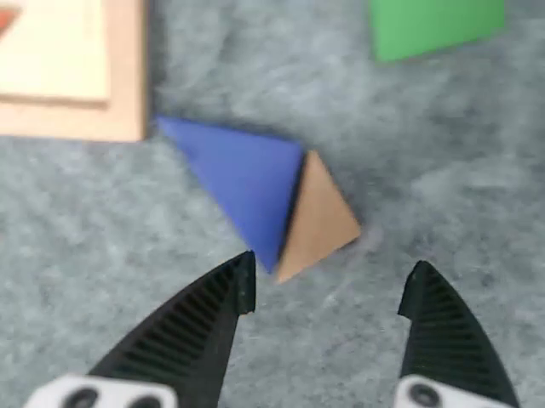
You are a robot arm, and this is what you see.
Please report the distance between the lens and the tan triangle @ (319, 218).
13.0 centimetres
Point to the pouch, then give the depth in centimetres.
No pouch visible
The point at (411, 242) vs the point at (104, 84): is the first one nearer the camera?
No
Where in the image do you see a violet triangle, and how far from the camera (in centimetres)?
(243, 173), 12.7 centimetres
